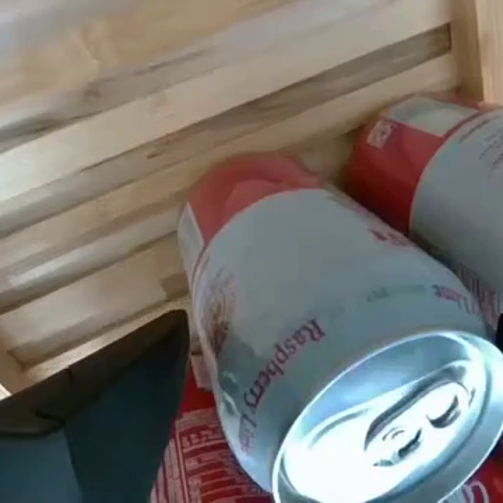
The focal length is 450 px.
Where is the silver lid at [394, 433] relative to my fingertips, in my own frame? right by 0.7 cm, down by 1.2 cm, back by 2.2 cm
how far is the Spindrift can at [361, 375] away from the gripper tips 2.9 cm
